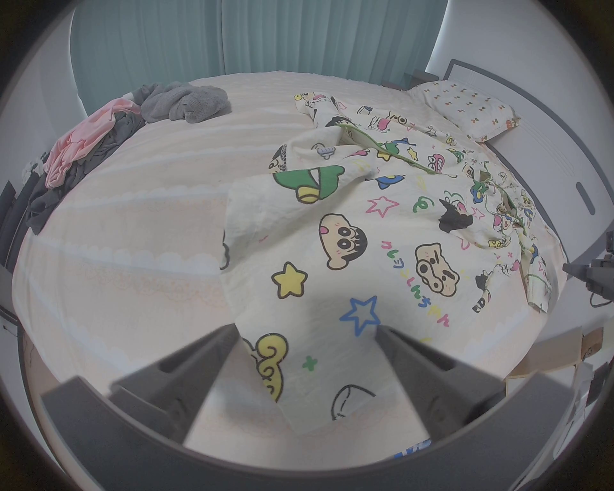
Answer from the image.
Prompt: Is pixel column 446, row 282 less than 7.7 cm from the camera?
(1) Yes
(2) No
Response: 2

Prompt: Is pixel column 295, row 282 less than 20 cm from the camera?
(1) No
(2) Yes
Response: 2

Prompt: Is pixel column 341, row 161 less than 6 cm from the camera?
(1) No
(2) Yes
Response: 1

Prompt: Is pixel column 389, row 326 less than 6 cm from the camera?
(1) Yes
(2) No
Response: 2

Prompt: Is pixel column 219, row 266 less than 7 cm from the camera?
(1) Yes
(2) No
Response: 2

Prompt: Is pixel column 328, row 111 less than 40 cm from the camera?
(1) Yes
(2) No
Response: 1

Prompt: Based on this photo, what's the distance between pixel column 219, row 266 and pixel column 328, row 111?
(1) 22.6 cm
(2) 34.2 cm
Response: 1

